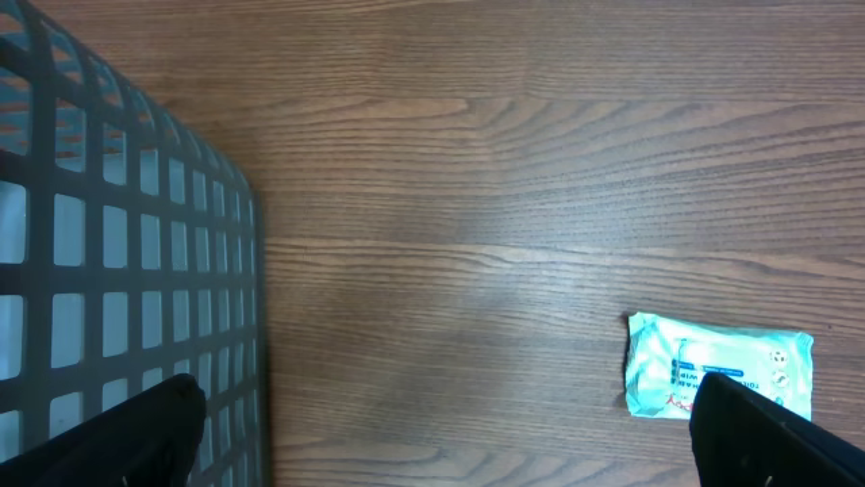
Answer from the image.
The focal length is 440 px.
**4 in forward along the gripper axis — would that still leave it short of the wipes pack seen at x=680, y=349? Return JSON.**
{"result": true}

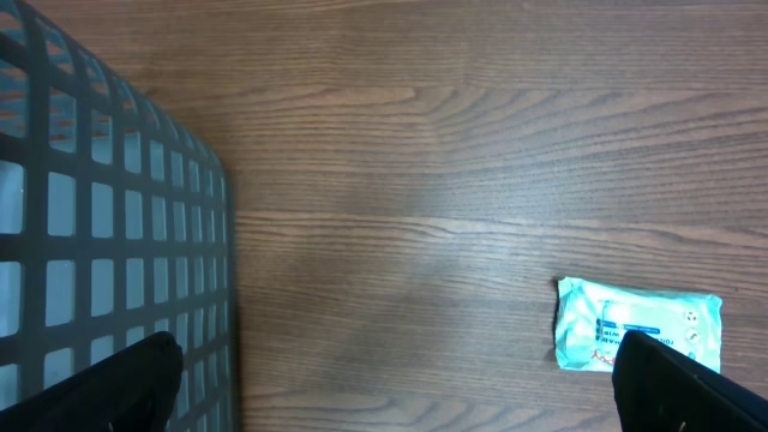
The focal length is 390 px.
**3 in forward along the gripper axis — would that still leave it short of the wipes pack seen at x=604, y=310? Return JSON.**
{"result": true}

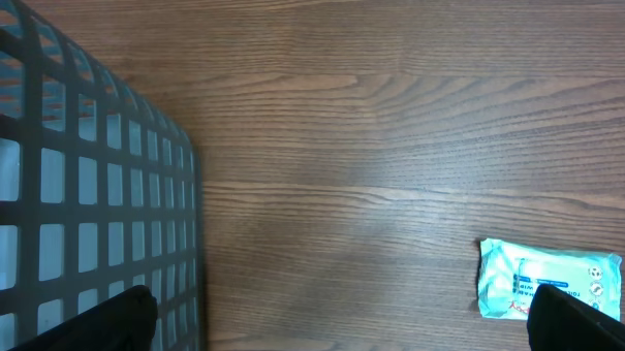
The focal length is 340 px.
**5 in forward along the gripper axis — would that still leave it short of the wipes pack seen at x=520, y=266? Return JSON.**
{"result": true}

